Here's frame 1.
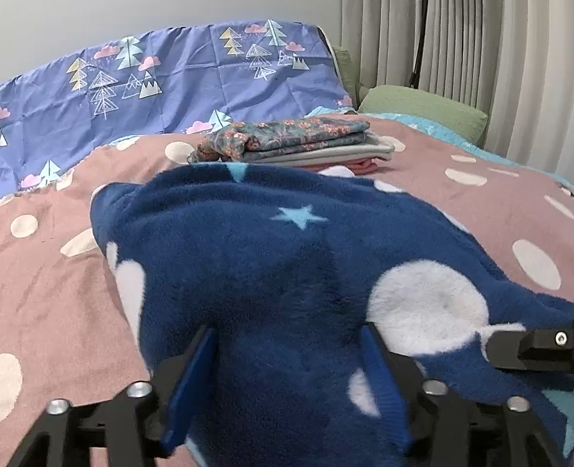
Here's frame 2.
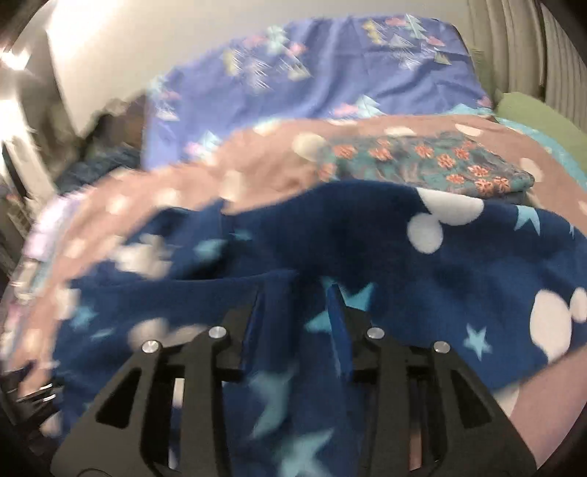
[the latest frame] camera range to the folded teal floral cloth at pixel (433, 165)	154 mm.
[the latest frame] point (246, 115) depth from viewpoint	747 mm.
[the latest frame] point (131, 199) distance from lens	508 mm.
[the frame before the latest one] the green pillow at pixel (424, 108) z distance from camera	956 mm.
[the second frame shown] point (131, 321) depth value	142 mm.
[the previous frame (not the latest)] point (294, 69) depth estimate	1077 mm.
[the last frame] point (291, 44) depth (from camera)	631 mm.
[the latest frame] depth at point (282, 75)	681 mm.
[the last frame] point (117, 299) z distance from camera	157 mm.
